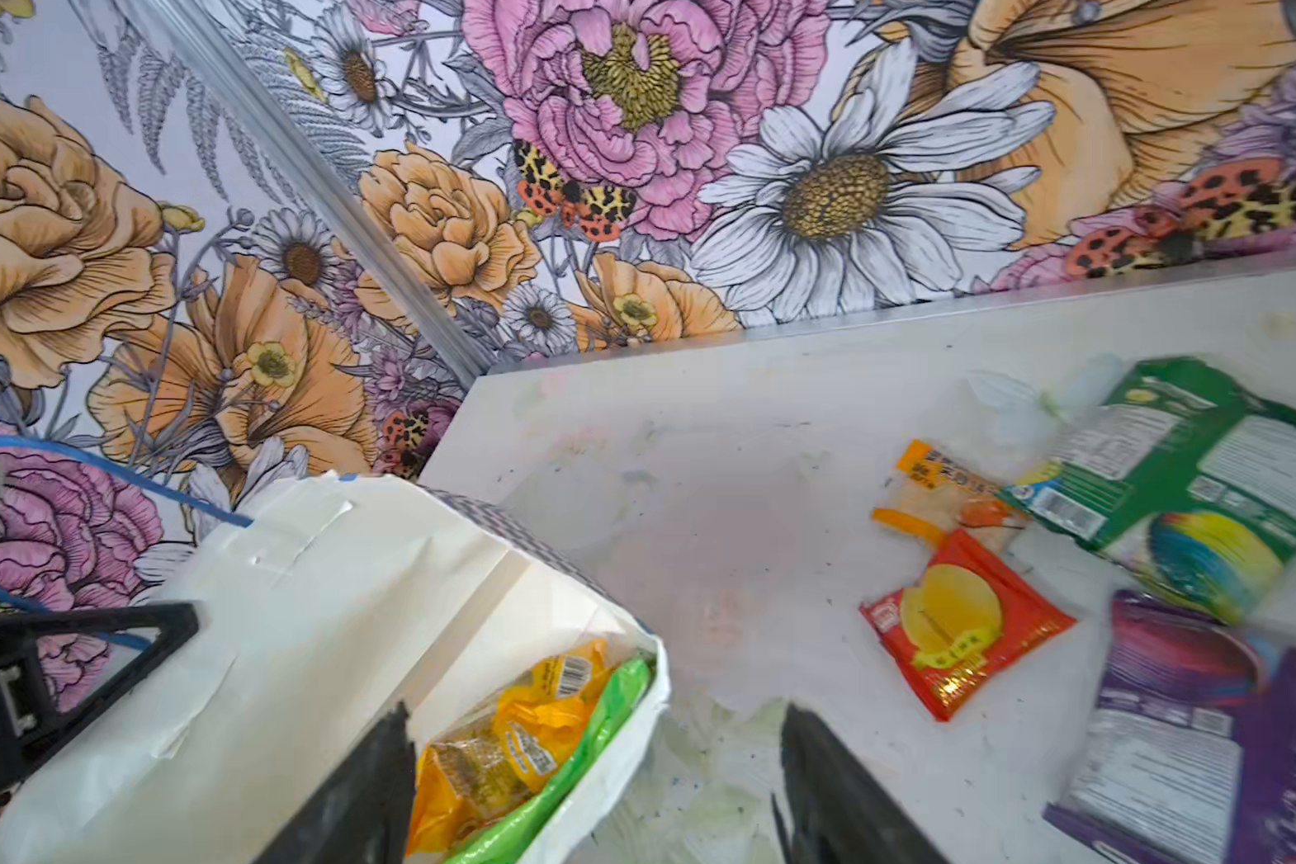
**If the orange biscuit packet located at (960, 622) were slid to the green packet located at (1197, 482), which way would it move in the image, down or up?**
Up.

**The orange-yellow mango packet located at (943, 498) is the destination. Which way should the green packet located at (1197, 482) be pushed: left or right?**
Left.

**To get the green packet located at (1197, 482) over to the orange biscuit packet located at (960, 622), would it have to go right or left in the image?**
Left.

